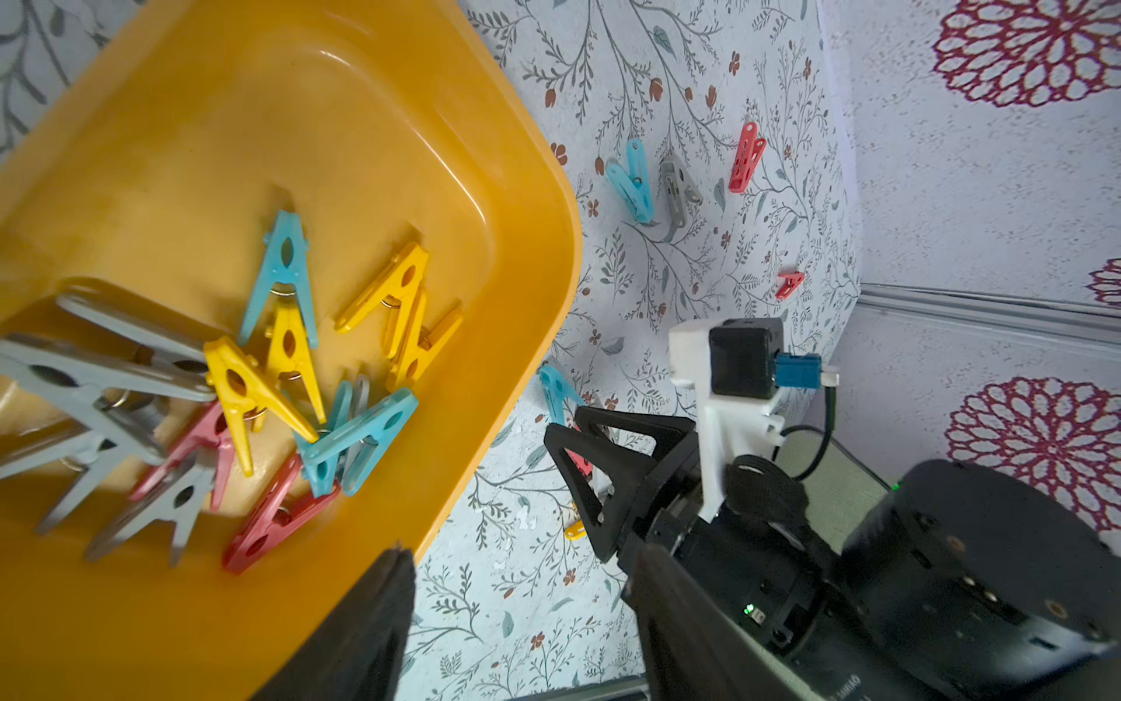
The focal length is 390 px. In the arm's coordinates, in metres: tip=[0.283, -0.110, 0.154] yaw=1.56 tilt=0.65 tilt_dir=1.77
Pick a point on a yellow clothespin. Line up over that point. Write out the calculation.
Yellow clothespin: pixel (243, 390)
Spot straight below the gripper: (367, 375)
Gap right in the picture ≈ -0.051 m
Gap up in the picture ≈ 0.011 m (measured in the arm's xy plane; from this camera angle, the point appears below the landing spot)
Picture right, in the arm's axes = (cos(yaw), sin(yaw)) = (cos(1.56), sin(1.56)) = (0.011, 1.000)
Picture up, in the arm's axes = (-sin(yaw), cos(yaw)) = (-1.000, 0.011)
Move = gap right · picture right + gap up · picture up = -0.051 · (0.011, 1.000) + 0.011 · (-1.000, 0.011) = (-0.012, -0.051) m
New position = tip + move = (0.283, -0.110) + (-0.012, -0.051) = (0.271, -0.161) m
Length of the move = √((-0.012)² + (-0.051)²) = 0.052 m
Lined up already (within 0.02 m)? 0.052 ≥ 0.02, so no
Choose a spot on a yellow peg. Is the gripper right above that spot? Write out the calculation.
Yellow peg: pixel (422, 344)
Spot straight below the gripper: (367, 375)
Gap right in the picture ≈ 0.031 m
Gap up in the picture ≈ 0.008 m
Picture right, in the arm's axes = (cos(yaw), sin(yaw)) = (cos(1.56), sin(1.56)) = (0.011, 1.000)
Picture up, in the arm's axes = (-sin(yaw), cos(yaw)) = (-1.000, 0.011)
Move = gap right · picture right + gap up · picture up = 0.031 · (0.011, 1.000) + 0.008 · (-1.000, 0.011) = (-0.008, 0.031) m
New position = tip + move = (0.283, -0.110) + (-0.008, 0.031) = (0.275, -0.079) m
Length of the move = √((-0.008)² + 0.031²) = 0.032 m
Lined up (within 0.02 m)? 0.032 ≥ 0.02, so no
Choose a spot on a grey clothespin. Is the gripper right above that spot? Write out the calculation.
Grey clothespin: pixel (173, 502)
Spot straight below the gripper: (367, 375)
Gap right in the picture ≈ -0.082 m
Gap up in the picture ≈ -0.027 m
Picture right, in the arm's axes = (cos(yaw), sin(yaw)) = (cos(1.56), sin(1.56)) = (0.011, 1.000)
Picture up, in the arm's axes = (-sin(yaw), cos(yaw)) = (-1.000, 0.011)
Move = gap right · picture right + gap up · picture up = -0.082 · (0.011, 1.000) + (-0.027) · (-1.000, 0.011) = (0.026, -0.082) m
New position = tip + move = (0.283, -0.110) + (0.026, -0.082) = (0.309, -0.192) m
Length of the move = √(0.026² + (-0.082)²) = 0.086 m
Lined up (within 0.02 m)? 0.086 ≥ 0.02, so no
